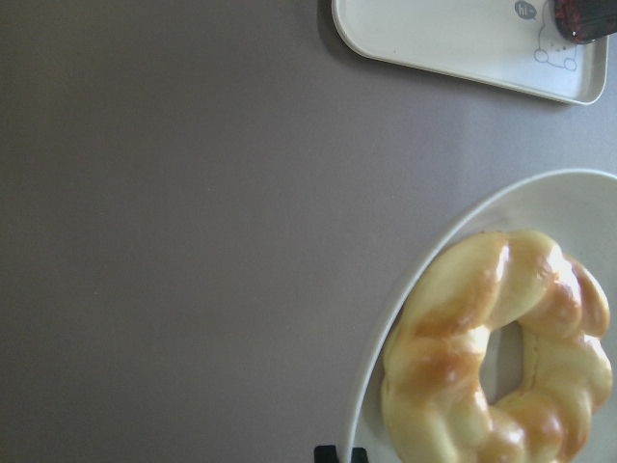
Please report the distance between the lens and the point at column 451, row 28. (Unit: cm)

about 38 cm

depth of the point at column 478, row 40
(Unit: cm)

about 39 cm

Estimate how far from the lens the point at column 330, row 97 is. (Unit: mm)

about 337 mm

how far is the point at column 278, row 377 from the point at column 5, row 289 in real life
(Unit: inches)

about 7 in

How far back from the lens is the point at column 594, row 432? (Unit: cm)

about 21 cm

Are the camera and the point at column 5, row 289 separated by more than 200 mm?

yep

